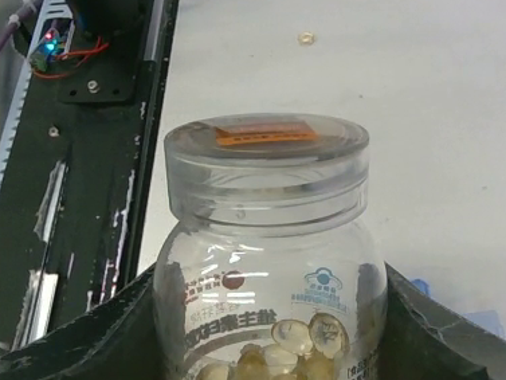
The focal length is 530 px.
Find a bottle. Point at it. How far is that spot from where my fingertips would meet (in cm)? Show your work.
Where the fingertips would meet: pixel (273, 266), depth ≈ 14.9 cm
Bottle: pixel (270, 286), depth ≈ 8.9 cm
Ahead = object depth - fingertip depth = 8.9 - 14.9 = -6.0 cm
Right of the fingertips ≈ 0.0 cm
Down from the fingertips ≈ -0.3 cm
Total distance = √(ahead² + right² + down²) = √((-6.0)² + 0.0² + (-0.3)²) = 6.0 cm
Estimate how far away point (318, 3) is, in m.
0.497
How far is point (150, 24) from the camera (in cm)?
50.0
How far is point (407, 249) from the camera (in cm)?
38.8
